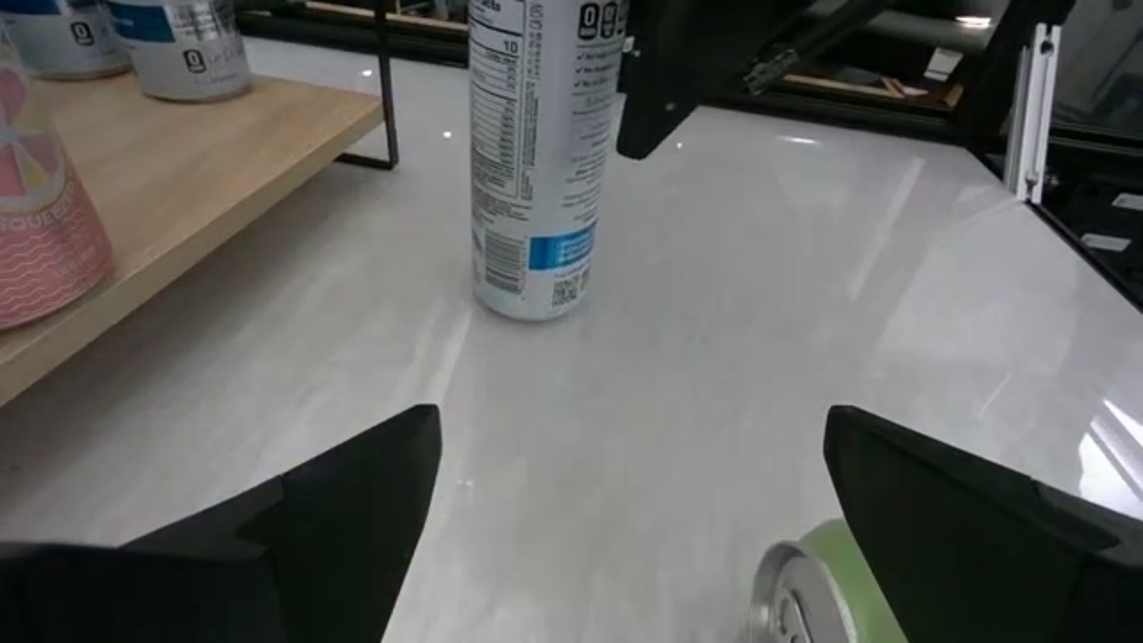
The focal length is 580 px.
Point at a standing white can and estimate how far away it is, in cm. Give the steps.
Pixel: (529, 152)
Edges: (470, 160), (606, 160)
Size in pixels = 606 - 470 = 136 px
Real size ~ 5.2 cm
Distance = focal length * real size / size in pixels = 580 * 5.2 / 136 = 22.2 cm
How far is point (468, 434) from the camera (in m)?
0.22
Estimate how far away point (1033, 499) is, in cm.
6.8
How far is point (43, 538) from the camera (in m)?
0.17
